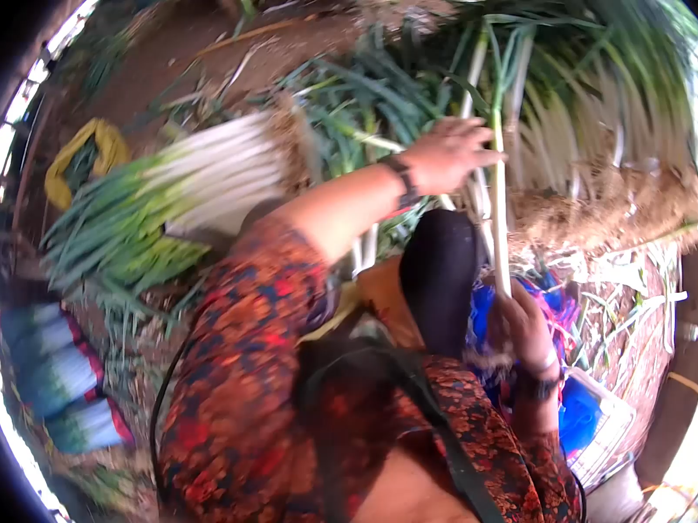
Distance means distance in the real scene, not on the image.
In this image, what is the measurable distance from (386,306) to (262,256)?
0.854 feet

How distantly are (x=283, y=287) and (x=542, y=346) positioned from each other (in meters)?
0.32

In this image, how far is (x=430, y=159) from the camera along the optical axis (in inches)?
11.76

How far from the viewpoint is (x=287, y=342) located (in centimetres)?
20.3

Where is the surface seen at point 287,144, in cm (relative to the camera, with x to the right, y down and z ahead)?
(-12.7, -23.5, 49.6)

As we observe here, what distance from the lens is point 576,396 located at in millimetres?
513

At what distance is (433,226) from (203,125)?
1065 mm

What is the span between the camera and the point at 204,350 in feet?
0.54

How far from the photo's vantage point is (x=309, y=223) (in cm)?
24.7

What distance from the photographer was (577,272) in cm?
65.7

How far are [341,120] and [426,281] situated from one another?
69.3cm

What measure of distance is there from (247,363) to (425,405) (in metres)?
0.15

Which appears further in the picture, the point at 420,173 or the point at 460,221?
the point at 460,221

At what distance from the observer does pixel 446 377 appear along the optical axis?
0.28 m

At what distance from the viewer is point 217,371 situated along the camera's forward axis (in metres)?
0.15

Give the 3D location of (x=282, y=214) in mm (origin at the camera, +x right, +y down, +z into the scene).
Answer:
(-65, -46, 254)

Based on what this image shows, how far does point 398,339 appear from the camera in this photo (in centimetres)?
38.4

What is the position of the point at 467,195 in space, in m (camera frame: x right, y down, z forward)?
(0.359, -0.206, 0.748)

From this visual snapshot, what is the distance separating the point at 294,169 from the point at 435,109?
498 millimetres
